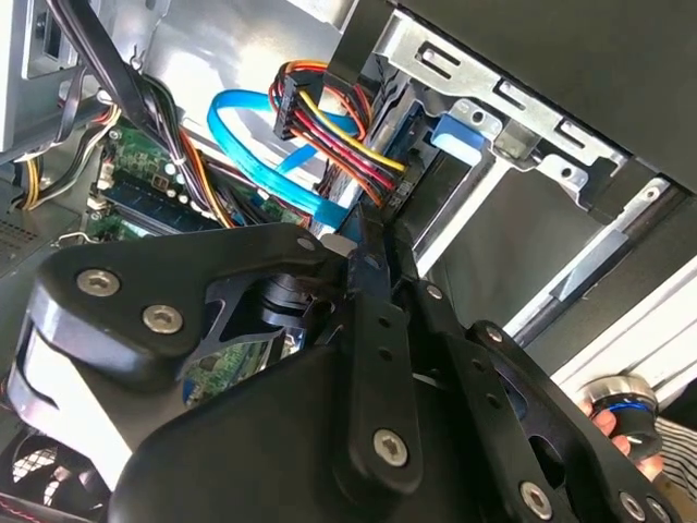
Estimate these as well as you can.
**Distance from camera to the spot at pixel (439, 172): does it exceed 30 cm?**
No

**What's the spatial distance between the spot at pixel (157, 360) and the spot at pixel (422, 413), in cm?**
Approx. 5.1 cm

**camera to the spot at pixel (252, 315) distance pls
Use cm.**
Approx. 10.9 cm

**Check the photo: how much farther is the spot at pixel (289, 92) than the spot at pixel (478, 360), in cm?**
Approx. 4.5 cm

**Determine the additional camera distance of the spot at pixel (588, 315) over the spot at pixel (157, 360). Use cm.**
Approx. 8.4 cm

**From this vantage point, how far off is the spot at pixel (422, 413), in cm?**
Approx. 8.6 cm

